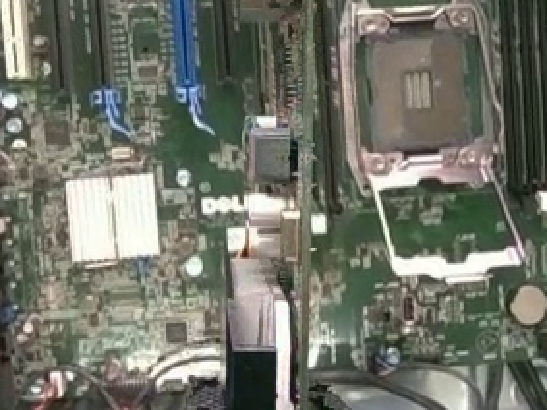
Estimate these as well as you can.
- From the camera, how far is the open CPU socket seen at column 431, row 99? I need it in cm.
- Looks like 38.9 cm.
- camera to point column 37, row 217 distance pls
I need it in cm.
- Roughly 37.7 cm from the viewpoint.
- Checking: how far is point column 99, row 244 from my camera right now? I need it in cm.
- The camera is 37.3 cm from point column 99, row 244.
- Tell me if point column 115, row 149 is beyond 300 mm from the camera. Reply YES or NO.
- YES
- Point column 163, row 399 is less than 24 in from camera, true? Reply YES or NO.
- YES
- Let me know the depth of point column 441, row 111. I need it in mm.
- 390 mm or so.
